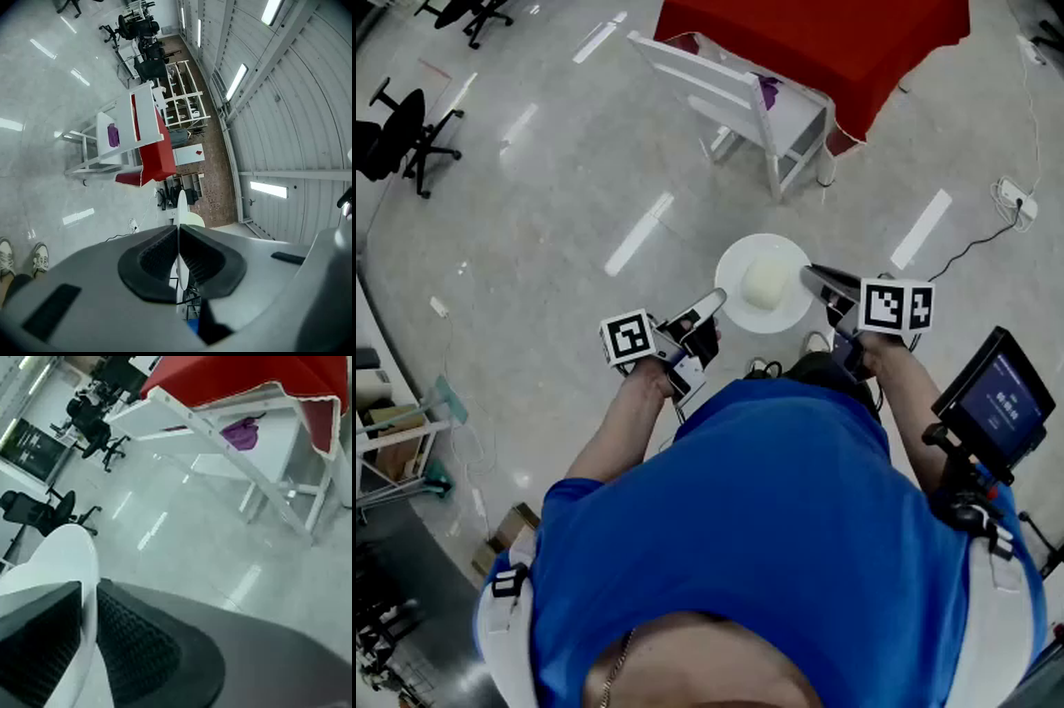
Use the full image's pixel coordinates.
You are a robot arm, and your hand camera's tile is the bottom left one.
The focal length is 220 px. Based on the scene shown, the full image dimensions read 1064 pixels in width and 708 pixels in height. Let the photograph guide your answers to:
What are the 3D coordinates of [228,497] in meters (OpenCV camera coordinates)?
(0.309, -0.195, 1.335)

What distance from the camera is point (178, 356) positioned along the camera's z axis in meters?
0.58

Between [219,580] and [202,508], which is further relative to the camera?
[202,508]

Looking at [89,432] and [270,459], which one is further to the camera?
[89,432]

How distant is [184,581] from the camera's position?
129.8 cm

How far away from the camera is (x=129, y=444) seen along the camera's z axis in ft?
9.73

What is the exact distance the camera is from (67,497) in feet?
7.58

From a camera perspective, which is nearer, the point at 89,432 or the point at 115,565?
the point at 115,565

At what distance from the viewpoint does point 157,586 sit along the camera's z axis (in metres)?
1.42

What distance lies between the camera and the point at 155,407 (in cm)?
42.9

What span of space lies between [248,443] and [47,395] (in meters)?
5.43

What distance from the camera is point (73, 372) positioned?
4103mm

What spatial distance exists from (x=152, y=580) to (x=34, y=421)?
16.276ft

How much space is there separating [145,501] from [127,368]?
1.50m

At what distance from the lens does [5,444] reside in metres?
3.74

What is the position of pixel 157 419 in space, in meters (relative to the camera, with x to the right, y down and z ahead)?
(-0.033, -0.271, 0.499)

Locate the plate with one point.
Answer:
[63, 577]

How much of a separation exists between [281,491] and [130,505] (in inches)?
55.28
